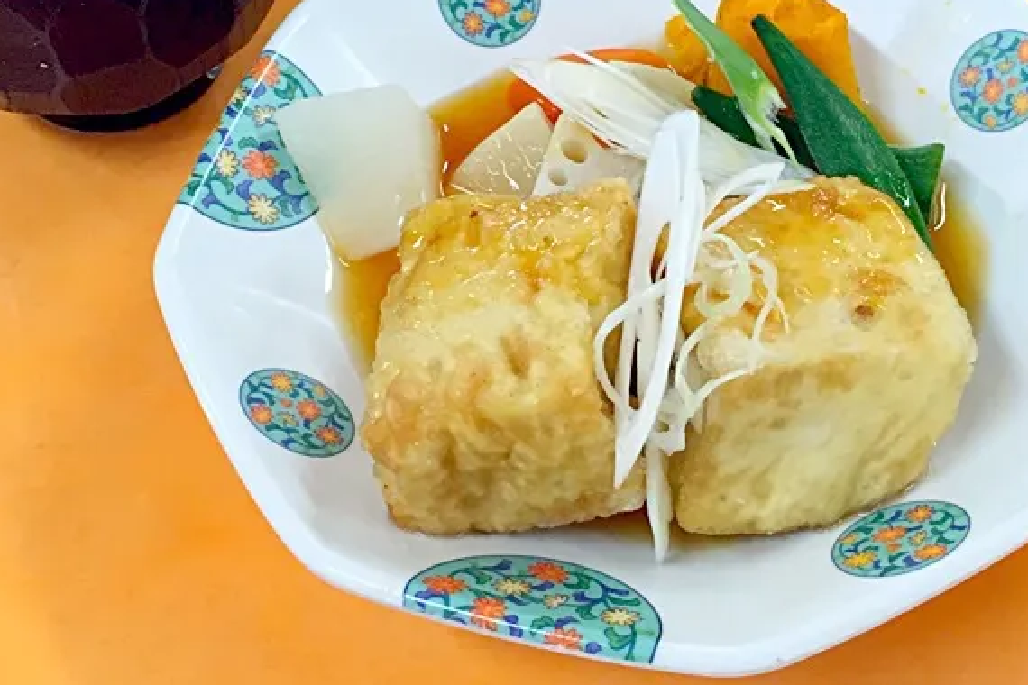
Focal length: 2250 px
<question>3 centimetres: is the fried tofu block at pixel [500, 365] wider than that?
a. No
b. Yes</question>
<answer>b.</answer>
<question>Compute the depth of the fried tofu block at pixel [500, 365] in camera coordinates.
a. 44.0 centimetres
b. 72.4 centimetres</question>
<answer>a.</answer>
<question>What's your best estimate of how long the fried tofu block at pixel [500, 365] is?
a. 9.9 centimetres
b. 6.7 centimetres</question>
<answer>b.</answer>
